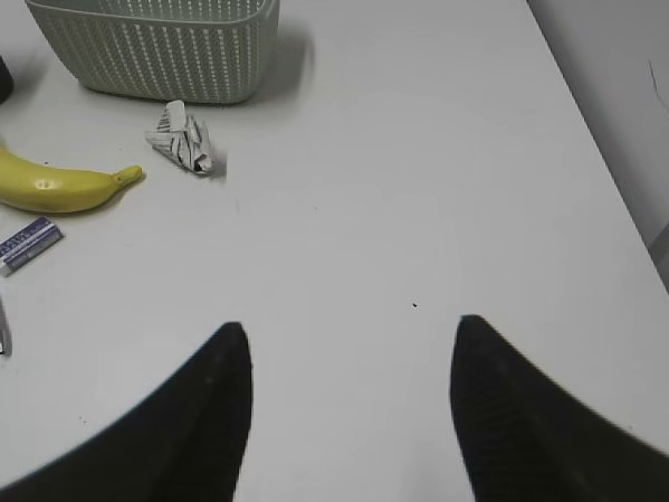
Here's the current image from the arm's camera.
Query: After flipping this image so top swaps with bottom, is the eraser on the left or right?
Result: left
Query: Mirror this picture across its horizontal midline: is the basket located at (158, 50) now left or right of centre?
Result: left
